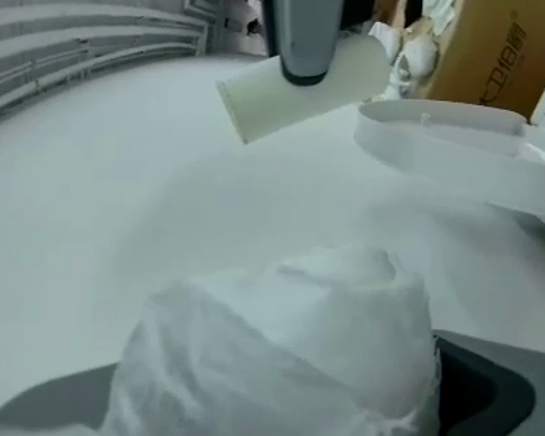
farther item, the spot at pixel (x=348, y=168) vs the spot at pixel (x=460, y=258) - the spot at pixel (x=348, y=168)
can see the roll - YES
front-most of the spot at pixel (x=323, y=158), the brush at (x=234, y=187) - not in the image
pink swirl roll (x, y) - no pink swirl roll visible
